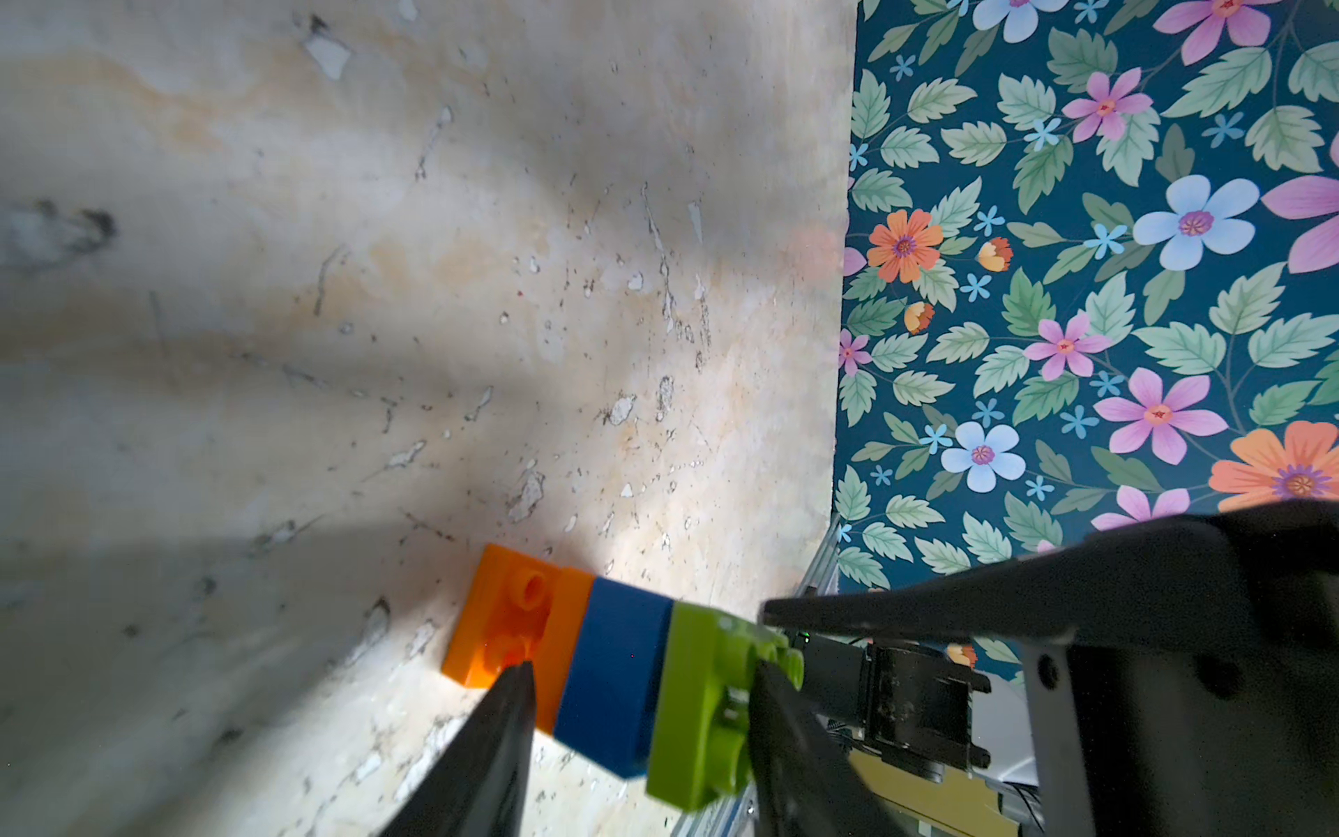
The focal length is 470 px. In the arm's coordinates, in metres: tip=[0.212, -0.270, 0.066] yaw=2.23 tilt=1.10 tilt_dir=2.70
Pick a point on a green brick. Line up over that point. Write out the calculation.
Green brick: pixel (699, 768)
Spot straight below the gripper: (646, 685)
Gap right in the picture ≈ -0.004 m
Gap up in the picture ≈ -0.008 m
Picture right, in the arm's axes = (cos(yaw), sin(yaw)) = (cos(2.23), sin(2.23)) = (-0.612, 0.790)
Picture up, in the arm's axes = (-sin(yaw), cos(yaw)) = (-0.790, -0.612)
Move = gap right × picture right + gap up × picture up = -0.004 × (-0.612, 0.790) + (-0.008) × (-0.790, -0.612) = (0.009, 0.002) m
Target = tip + move = (0.212, -0.270) + (0.009, 0.002) = (0.221, -0.268) m
Length of the move = √(0.009² + 0.002²) = 0.009 m
Lined up already (within 0.02 m)? 0.009 < 0.02, so yes
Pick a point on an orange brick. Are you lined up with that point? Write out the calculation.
Orange brick: pixel (523, 614)
Spot straight below the gripper: (646, 685)
Gap right in the picture ≈ 0.002 m
Gap up in the picture ≈ 0.005 m
Picture right, in the arm's axes = (cos(yaw), sin(yaw)) = (cos(2.23), sin(2.23)) = (-0.612, 0.790)
Picture up, in the arm's axes = (-sin(yaw), cos(yaw)) = (-0.790, -0.612)
Move = gap right × picture right + gap up × picture up = 0.002 × (-0.612, 0.790) + 0.005 × (-0.790, -0.612) = (-0.005, -0.001) m
Target = tip + move = (0.212, -0.270) + (-0.005, -0.001) = (0.207, -0.271) m
Length of the move = √((-0.005)² + (-0.001)²) = 0.005 m
Lined up (within 0.02 m)? 0.005 < 0.02, so yes
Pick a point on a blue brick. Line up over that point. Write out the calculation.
Blue brick: pixel (607, 713)
Spot straight below the gripper: (646, 685)
Gap right in the picture ≈ -0.005 m
Gap up in the picture ≈ -0.005 m
Picture right, in the arm's axes = (cos(yaw), sin(yaw)) = (cos(2.23), sin(2.23)) = (-0.612, 0.790)
Picture up, in the arm's axes = (-sin(yaw), cos(yaw)) = (-0.790, -0.612)
Move = gap right × picture right + gap up × picture up = -0.005 × (-0.612, 0.790) + (-0.005) × (-0.790, -0.612) = (0.007, -0.001) m
Target = tip + move = (0.212, -0.270) + (0.007, -0.001) = (0.219, -0.271) m
Length of the move = √(0.007² + (-0.001)²) = 0.007 m
Lined up already (within 0.02 m)? 0.007 < 0.02, so yes
